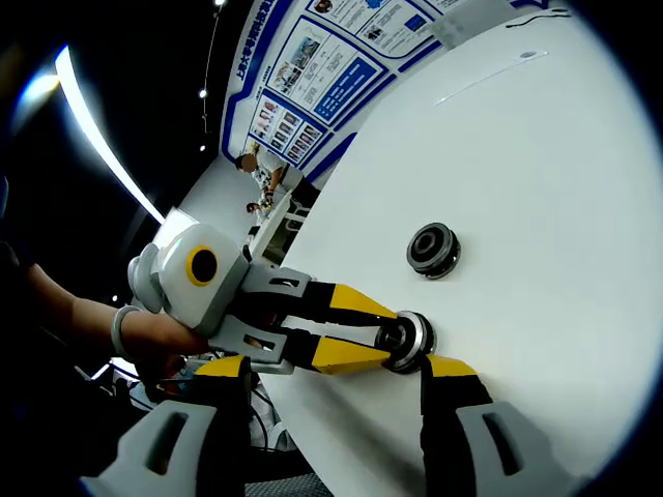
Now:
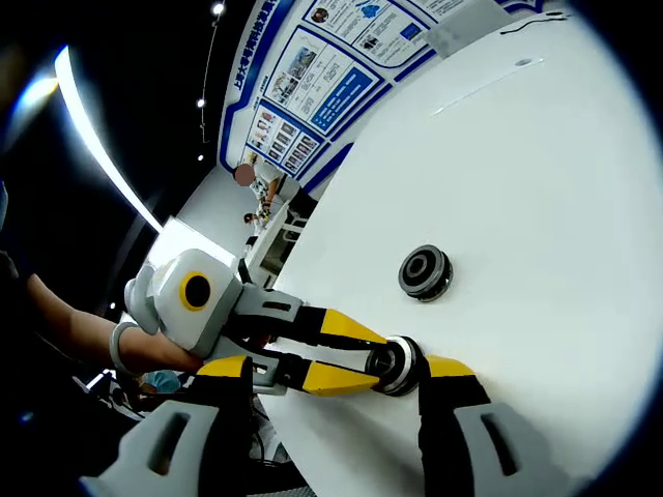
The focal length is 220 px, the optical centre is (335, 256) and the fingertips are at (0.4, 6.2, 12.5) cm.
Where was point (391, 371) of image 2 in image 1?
[401, 347]
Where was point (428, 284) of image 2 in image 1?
[436, 260]
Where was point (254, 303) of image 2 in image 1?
[261, 280]
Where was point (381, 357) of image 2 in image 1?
[391, 333]
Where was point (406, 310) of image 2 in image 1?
[414, 286]
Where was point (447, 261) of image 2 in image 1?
[454, 239]
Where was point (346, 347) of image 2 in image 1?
[355, 323]
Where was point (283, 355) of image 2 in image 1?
[291, 331]
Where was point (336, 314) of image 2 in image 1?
[345, 288]
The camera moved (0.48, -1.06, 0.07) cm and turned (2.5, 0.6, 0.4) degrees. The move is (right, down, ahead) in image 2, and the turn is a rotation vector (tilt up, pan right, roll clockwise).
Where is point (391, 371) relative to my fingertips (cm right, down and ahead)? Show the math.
In image 1: (401, 347)
Lens distortion: too large to triangulate
Estimated depth: about 12.1 cm
Right of the camera: about 3.5 cm
Down from the camera: about 7.2 cm
Offset = (right, down, depth) - fingertips = (3.5, 7.2, 12.1) - (0.4, 6.2, 12.5) = (3.1, 1.0, -0.4) cm
Between the fingers? maybe
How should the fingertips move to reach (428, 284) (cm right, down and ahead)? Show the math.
In image 1: (436, 260)
Lens distortion: too large to triangulate
Estimated depth: about 14.1 cm
Right of the camera: about 6.4 cm
Down from the camera: about 1.9 cm
Offset = (right, down, depth) - fingertips = (6.4, 1.9, 14.1) - (0.4, 6.2, 12.5) = (6.0, -4.3, 1.6) cm
Between the fingers? no
